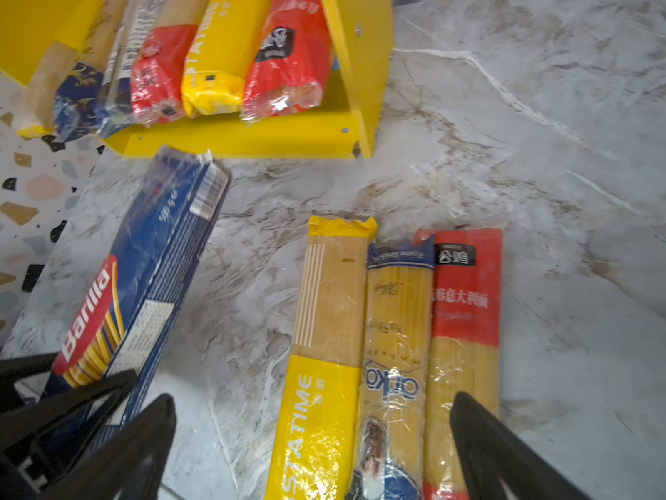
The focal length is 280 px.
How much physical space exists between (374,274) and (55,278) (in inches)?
23.53

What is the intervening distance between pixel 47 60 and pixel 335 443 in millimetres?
595

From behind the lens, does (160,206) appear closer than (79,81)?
Yes

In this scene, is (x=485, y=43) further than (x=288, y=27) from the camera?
Yes

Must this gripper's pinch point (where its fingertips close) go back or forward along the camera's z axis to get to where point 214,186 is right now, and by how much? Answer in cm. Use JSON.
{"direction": "forward", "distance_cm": 11.7}

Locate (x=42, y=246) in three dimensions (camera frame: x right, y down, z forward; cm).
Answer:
(-62.3, -0.6, 55.8)

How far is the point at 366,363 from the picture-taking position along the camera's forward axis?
0.904 ft

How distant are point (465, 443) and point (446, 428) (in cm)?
18.0

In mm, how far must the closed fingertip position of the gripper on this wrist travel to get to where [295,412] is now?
219

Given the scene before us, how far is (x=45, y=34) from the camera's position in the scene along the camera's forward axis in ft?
1.322

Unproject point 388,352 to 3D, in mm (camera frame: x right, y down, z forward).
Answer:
(49, 87, 260)

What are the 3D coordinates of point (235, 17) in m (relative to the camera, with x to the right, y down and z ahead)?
(-0.097, -0.216, 0.270)

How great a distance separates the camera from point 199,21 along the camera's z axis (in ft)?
0.966

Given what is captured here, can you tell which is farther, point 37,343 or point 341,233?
point 37,343

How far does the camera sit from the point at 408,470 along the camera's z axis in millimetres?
226

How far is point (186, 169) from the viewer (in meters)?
0.203

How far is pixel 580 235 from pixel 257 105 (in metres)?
0.328

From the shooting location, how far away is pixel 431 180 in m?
0.351

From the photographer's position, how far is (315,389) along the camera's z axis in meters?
0.285

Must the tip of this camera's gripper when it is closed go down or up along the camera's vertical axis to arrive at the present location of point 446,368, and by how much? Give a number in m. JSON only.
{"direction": "down", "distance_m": 0.048}

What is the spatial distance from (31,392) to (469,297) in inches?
13.99

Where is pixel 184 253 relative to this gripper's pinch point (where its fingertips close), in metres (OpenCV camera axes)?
(-0.108, -0.047, 0.115)

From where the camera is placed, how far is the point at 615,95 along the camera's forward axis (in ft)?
1.066

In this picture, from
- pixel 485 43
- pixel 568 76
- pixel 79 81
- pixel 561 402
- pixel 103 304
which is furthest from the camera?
pixel 485 43

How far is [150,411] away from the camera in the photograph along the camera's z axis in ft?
0.258

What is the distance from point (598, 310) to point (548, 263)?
0.051 m

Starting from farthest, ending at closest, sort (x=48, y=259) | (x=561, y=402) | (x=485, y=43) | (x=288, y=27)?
(x=48, y=259) > (x=485, y=43) > (x=561, y=402) > (x=288, y=27)
